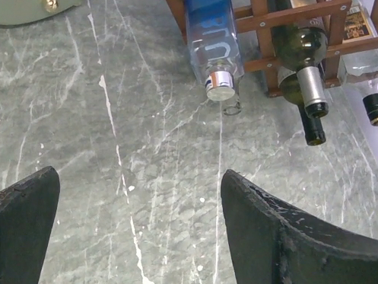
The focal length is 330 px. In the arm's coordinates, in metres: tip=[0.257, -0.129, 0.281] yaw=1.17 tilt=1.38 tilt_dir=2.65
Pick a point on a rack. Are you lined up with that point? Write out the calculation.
Rack: pixel (258, 18)
Spot straight below the gripper: (42, 248)
Offset right in the image ≈ 0.219 m
Offset up in the image ≈ 0.300 m
Image right, in the arm's axes = (cos(yaw), sin(yaw)) = (cos(1.17), sin(1.17)) = (0.390, 0.921)
Image up, in the arm's axes = (-sin(yaw), cos(yaw)) = (-0.921, 0.390)
Move = offset right × image right + offset up × image up = 0.219 × (0.390, 0.921) + 0.300 × (-0.921, 0.390) = (-0.191, 0.319) m
Goal = tip + move = (0.257, -0.129) + (-0.191, 0.319) = (0.066, 0.190) m
Length of the move = √((-0.191)² + 0.319²) = 0.372 m
Lined up (within 0.02 m)? 0.372 ≥ 0.02, so no
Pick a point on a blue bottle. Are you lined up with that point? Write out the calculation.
Blue bottle: pixel (209, 25)
Spot straight below the gripper: (42, 248)
Offset right in the image ≈ 0.131 m
Offset up in the image ≈ 0.247 m
Image right, in the arm's axes = (cos(yaw), sin(yaw)) = (cos(1.17), sin(1.17)) = (0.390, 0.921)
Image up, in the arm's axes = (-sin(yaw), cos(yaw)) = (-0.921, 0.390)
Move = offset right × image right + offset up × image up = 0.131 × (0.390, 0.921) + 0.247 × (-0.921, 0.390) = (-0.176, 0.217) m
Goal = tip + move = (0.257, -0.129) + (-0.176, 0.217) = (0.081, 0.088) m
Length of the move = √((-0.176)² + 0.217²) = 0.279 m
Lined up (within 0.02 m)? 0.279 ≥ 0.02, so no
